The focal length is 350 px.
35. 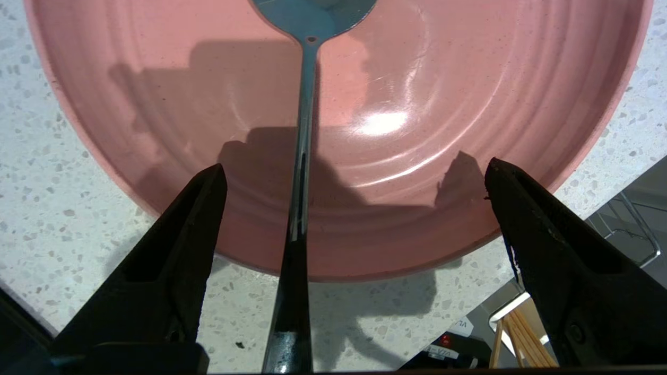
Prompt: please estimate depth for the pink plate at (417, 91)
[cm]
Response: 13.4 centimetres

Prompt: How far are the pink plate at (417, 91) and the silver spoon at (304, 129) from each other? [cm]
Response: 4.6 centimetres

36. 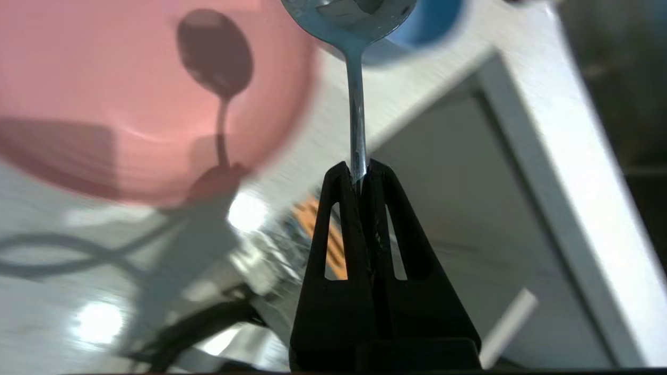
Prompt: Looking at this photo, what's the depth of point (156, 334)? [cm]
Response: 21.4 centimetres

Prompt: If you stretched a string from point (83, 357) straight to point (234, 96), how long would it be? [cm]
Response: 18.2 centimetres

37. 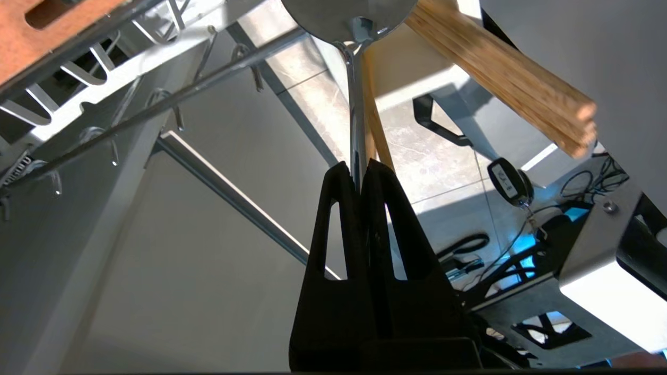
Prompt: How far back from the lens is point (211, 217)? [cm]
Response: 46.1 centimetres

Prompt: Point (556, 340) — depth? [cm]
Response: 35.8 centimetres

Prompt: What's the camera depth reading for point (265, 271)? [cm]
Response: 53.2 centimetres

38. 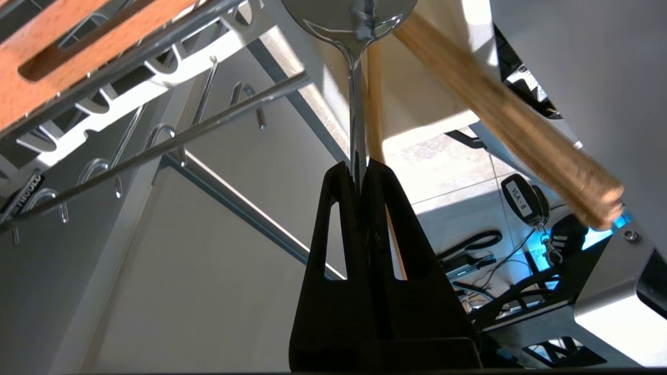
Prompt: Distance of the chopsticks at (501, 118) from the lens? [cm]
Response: 14.5 centimetres

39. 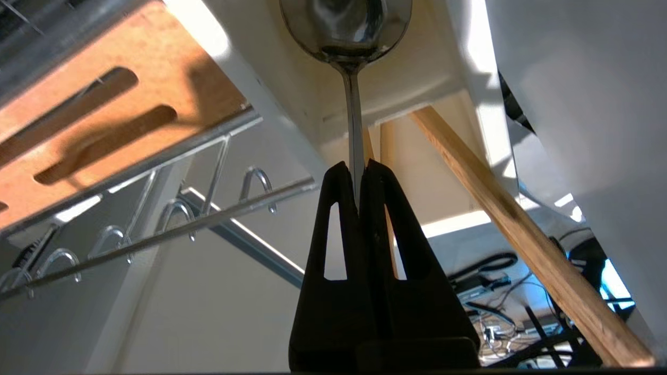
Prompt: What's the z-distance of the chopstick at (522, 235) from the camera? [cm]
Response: 13.4 centimetres

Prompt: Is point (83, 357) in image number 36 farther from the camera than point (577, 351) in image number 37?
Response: No

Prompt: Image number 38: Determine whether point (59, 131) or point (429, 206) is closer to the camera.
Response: Point (59, 131)

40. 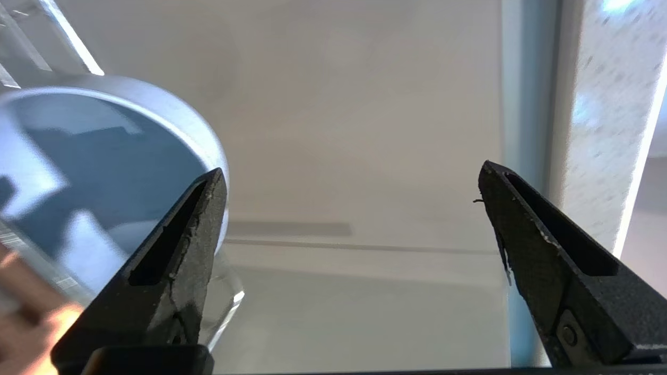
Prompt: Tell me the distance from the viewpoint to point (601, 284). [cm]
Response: 7.0 centimetres

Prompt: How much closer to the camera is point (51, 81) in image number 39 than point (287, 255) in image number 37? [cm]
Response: 48.0 centimetres

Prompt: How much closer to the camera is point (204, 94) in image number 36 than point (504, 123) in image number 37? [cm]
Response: 41.1 centimetres

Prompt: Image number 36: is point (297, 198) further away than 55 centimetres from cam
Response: No

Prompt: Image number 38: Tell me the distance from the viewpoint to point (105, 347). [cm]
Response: 29.8 centimetres

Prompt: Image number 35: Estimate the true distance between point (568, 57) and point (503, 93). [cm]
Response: 2.3 centimetres

